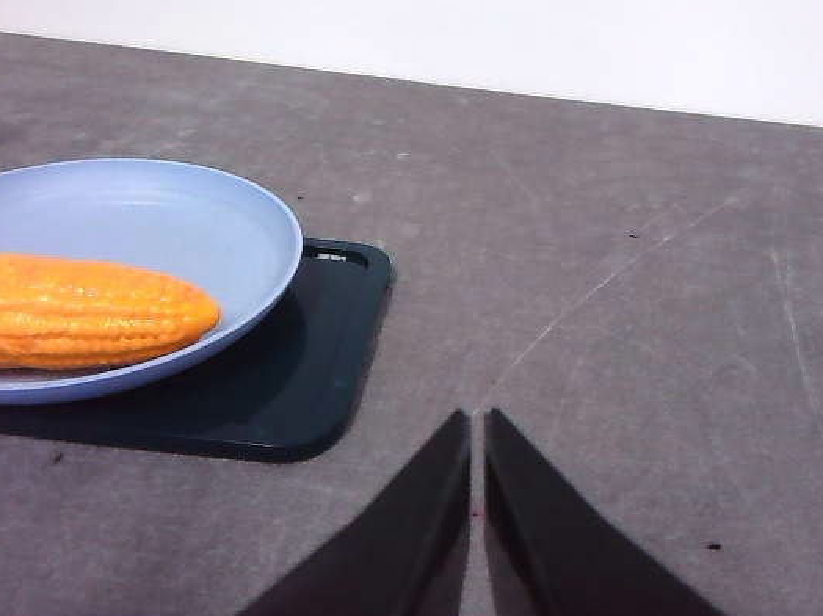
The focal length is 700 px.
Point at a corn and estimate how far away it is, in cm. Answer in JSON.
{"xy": [33, 311], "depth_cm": 27.6}
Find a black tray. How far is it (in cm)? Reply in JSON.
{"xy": [278, 397], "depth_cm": 30.4}
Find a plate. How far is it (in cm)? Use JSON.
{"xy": [195, 223], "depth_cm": 40.4}
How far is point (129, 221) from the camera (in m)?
0.402
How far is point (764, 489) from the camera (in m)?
0.290
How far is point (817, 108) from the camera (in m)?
0.702
